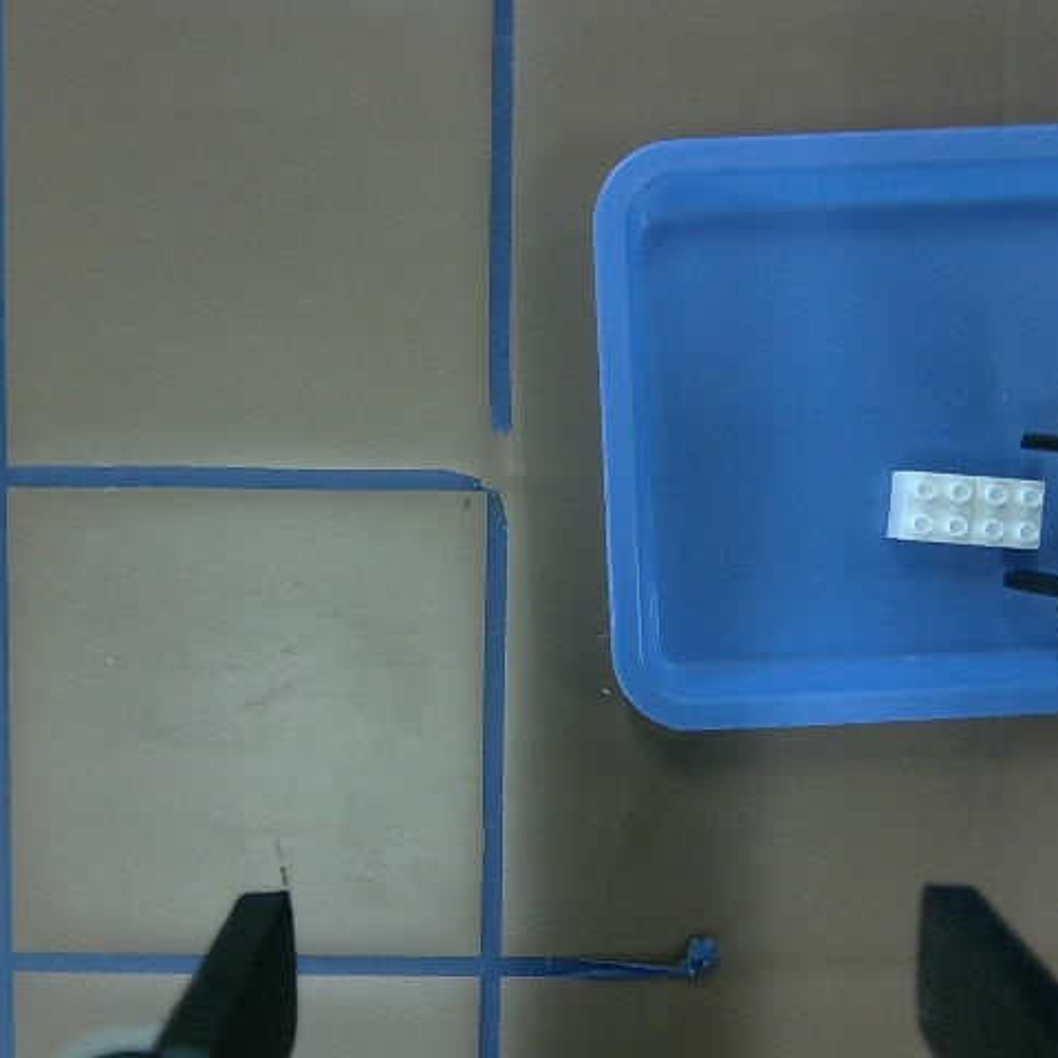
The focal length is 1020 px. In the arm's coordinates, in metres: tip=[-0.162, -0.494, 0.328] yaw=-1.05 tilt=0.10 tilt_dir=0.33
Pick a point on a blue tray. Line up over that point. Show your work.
Blue tray: at (838, 309)
Spot straight below the gripper: (551, 642)
Offset right in the image ≈ 0.141 m
Offset up in the image ≈ 0.158 m
Image right, in the arm's axes = (cos(yaw), sin(yaw)) = (cos(-1.05), sin(-1.05)) = (0.498, -0.867)
Image up, in the arm's axes = (-sin(yaw), cos(yaw)) = (0.867, 0.498)
Move = offset right · image right + offset up · image up = 0.141 · (0.498, -0.867) + 0.158 · (0.867, 0.498) = (0.207, -0.044) m
Target = tip + move = (-0.162, -0.494) + (0.207, -0.044) = (0.045, -0.538) m
Distance to move = √(0.207² + (-0.044)²) = 0.212 m
Lined up before moving (within 0.02 m)? 0.212 ≥ 0.02, so no
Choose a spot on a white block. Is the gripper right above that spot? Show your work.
White block: at (935, 508)
Spot straight below the gripper: (551, 642)
Offset right in the image ≈ 0.180 m
Offset up in the image ≈ 0.063 m
Image right, in the arm's axes = (cos(yaw), sin(yaw)) = (cos(-1.05), sin(-1.05)) = (0.498, -0.867)
Image up, in the arm's axes = (-sin(yaw), cos(yaw)) = (0.867, 0.498)
Move = offset right · image right + offset up · image up = 0.180 · (0.498, -0.867) + 0.063 · (0.867, 0.498) = (0.144, -0.125) m
Target = tip + move = (-0.162, -0.494) + (0.144, -0.125) = (-0.018, -0.619) m
Distance to move = √(0.144² + (-0.125)²) = 0.191 m
Lined up (within 0.02 m)? 0.191 ≥ 0.02, so no
